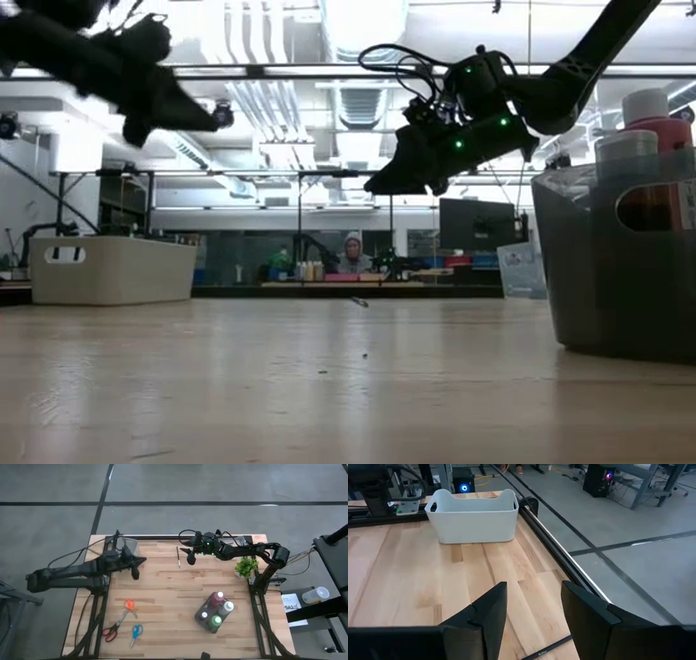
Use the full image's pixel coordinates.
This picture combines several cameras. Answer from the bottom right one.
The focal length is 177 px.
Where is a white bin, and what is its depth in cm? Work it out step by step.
Position in the image: (471, 513)
Opposite edges: (427, 516), (517, 516)
Apparent span = 517 - 427 = 90 px
True span ≈ 18.4 cm
Depth = focal length * true span / apparent span = 177 * 18.4 / 90 = 36.2 cm
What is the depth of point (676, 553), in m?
1.950
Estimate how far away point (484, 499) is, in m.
0.478
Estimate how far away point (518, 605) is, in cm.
28.8
